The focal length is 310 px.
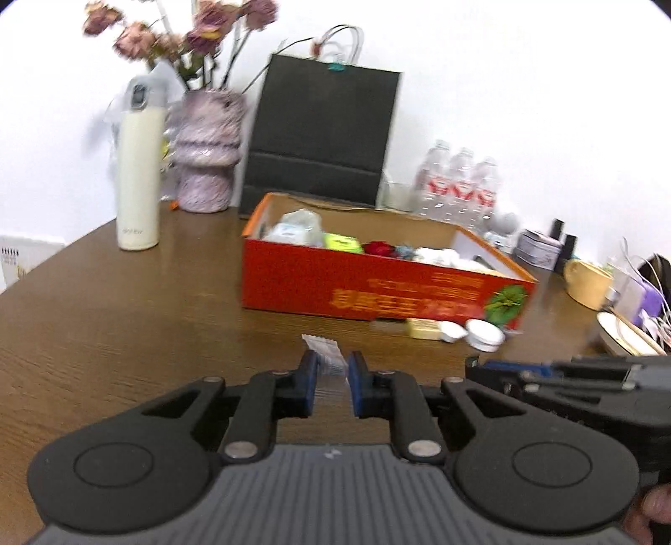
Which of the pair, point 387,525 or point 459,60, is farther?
point 459,60

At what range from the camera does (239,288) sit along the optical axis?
32.7cm

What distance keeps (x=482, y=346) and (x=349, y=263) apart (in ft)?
0.531

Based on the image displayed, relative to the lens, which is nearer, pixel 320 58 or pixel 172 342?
pixel 172 342

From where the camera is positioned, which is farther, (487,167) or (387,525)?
(487,167)

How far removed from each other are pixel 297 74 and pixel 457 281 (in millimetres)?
458

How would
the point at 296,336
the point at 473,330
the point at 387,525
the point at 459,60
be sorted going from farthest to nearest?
the point at 459,60 → the point at 473,330 → the point at 296,336 → the point at 387,525

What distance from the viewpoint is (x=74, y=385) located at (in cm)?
15.5

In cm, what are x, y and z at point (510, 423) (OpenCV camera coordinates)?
(4.3, 3.5, 6.3)

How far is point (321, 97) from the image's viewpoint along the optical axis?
0.495m

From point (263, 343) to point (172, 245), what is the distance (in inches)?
9.83

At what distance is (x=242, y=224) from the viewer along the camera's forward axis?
0.533 m

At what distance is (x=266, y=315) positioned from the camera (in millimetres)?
291

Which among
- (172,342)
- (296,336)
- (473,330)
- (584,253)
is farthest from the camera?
(584,253)

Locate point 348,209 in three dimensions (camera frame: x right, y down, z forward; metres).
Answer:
(0.020, -0.113, 0.483)

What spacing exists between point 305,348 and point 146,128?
0.320 metres

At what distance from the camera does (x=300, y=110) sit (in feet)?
1.646

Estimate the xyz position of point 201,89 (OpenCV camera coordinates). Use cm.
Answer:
(-24.0, -34.5, 44.8)

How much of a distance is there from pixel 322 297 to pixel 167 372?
0.504ft

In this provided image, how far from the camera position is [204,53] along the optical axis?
37.6 cm

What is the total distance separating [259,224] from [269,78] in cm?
33.1

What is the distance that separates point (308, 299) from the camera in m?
0.291

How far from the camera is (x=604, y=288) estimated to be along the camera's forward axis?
0.473 metres
